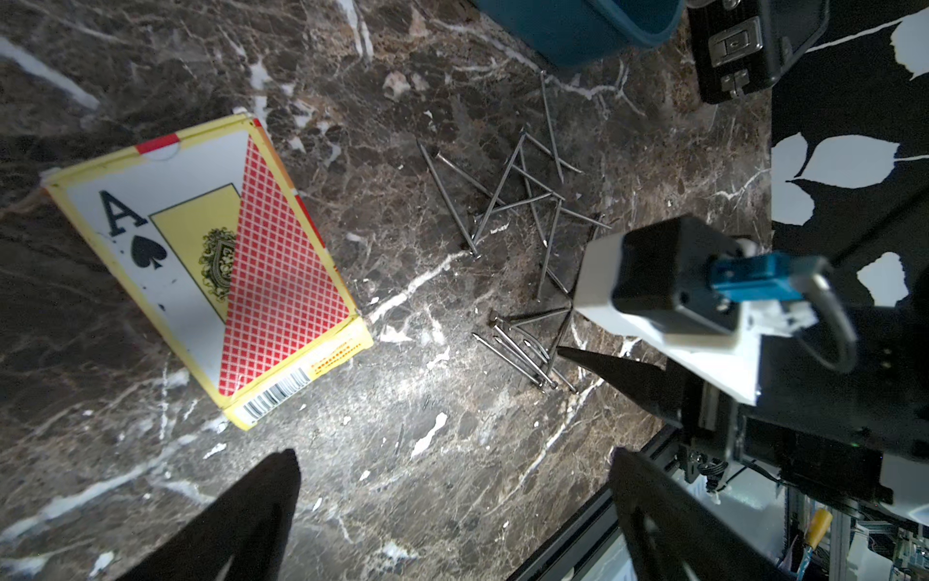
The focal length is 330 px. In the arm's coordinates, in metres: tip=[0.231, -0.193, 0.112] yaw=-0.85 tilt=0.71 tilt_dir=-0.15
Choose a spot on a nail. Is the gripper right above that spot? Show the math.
Nail: at (424, 152)
Spot straight below the gripper: (357, 375)
Offset right in the image ≈ 0.038 m
Offset up in the image ≈ 0.117 m
Image right, in the arm's axes = (cos(yaw), sin(yaw)) = (cos(-0.85), sin(-0.85)) = (0.660, -0.751)
Image up, in the arm's axes = (-sin(yaw), cos(yaw)) = (0.751, 0.660)
Move = offset right × image right + offset up × image up = 0.038 × (0.660, -0.751) + 0.117 × (0.751, 0.660) = (0.113, 0.049) m
Target = tip + move = (0.231, -0.193) + (0.113, 0.049) = (0.344, -0.144) m
Length of the move = √(0.113² + 0.049²) = 0.123 m
Lined up (within 0.02 m)? 0.123 ≥ 0.02, so no
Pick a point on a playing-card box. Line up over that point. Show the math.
Playing-card box: at (185, 208)
Spot straight below the gripper: (357, 375)
Offset right in the image ≈ -0.069 m
Offset up in the image ≈ 0.075 m
Image right, in the arm's axes = (cos(yaw), sin(yaw)) = (cos(-0.85), sin(-0.85)) = (0.660, -0.751)
Image up, in the arm's axes = (-sin(yaw), cos(yaw)) = (0.751, 0.660)
Move = offset right × image right + offset up × image up = -0.069 × (0.660, -0.751) + 0.075 × (0.751, 0.660) = (0.011, 0.101) m
Target = tip + move = (0.231, -0.193) + (0.011, 0.101) = (0.242, -0.092) m
Length of the move = √(0.011² + 0.101²) = 0.102 m
Already lined up (within 0.02 m)? 0.102 ≥ 0.02, so no
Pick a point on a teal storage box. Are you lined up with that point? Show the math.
Teal storage box: at (576, 31)
Spot straight below the gripper: (357, 375)
Offset right in the image ≈ 0.120 m
Offset up in the image ≈ 0.188 m
Image right, in the arm's axes = (cos(yaw), sin(yaw)) = (cos(-0.85), sin(-0.85)) = (0.660, -0.751)
Image up, in the arm's axes = (-sin(yaw), cos(yaw)) = (0.751, 0.660)
Move = offset right × image right + offset up × image up = 0.120 × (0.660, -0.751) + 0.188 × (0.751, 0.660) = (0.220, 0.034) m
Target = tip + move = (0.231, -0.193) + (0.220, 0.034) = (0.451, -0.159) m
Length of the move = √(0.220² + 0.034²) = 0.223 m
Lined up (within 0.02 m)? 0.223 ≥ 0.02, so no
